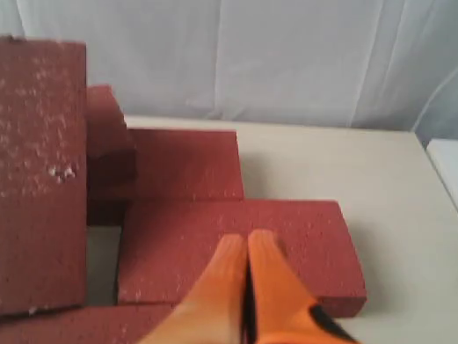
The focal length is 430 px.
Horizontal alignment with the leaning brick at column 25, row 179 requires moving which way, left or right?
left
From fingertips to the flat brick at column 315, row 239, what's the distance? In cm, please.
33.9
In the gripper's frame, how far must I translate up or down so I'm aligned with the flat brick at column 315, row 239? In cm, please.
17.0 down
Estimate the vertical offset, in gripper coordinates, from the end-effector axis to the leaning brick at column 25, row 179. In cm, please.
7.3 down
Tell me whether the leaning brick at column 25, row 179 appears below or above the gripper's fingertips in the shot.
above
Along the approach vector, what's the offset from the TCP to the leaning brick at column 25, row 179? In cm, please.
22.5
